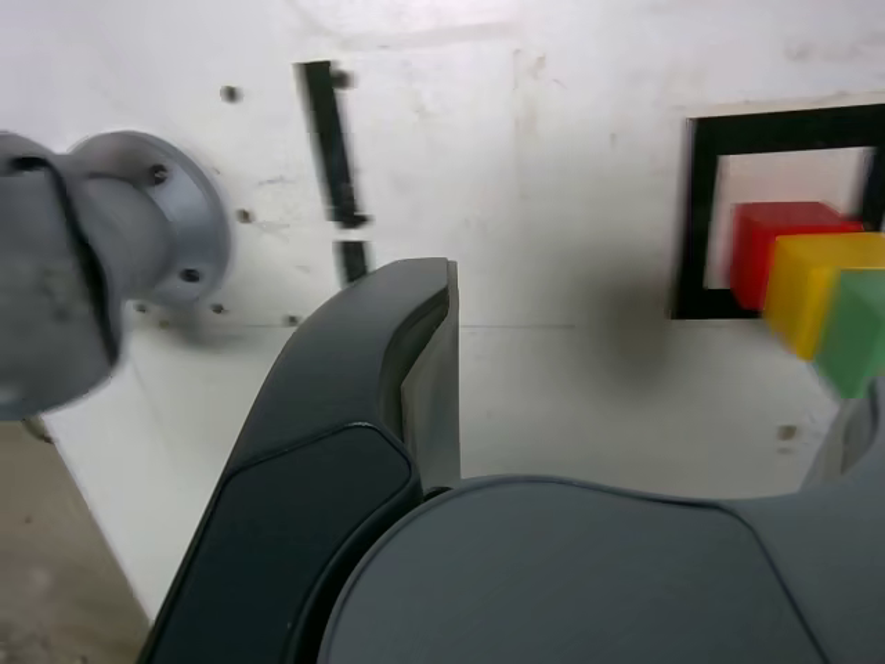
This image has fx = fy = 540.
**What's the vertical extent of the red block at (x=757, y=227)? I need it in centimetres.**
3.6 cm.

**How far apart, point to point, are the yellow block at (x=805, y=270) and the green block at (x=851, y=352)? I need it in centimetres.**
3.5 cm.

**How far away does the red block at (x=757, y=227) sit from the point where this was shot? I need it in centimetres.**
24.0 cm.

